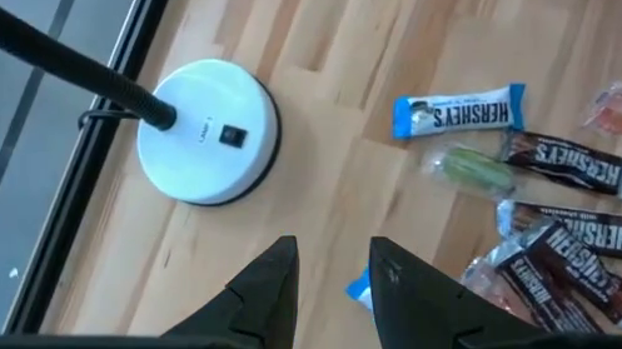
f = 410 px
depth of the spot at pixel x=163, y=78 39.5 cm
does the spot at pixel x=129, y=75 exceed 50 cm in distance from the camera nope
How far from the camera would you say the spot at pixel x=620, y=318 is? 25.4 cm
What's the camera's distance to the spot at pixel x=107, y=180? 39.0 cm
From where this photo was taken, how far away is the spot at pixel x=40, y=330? 37.8 cm
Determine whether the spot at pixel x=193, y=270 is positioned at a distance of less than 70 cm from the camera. yep
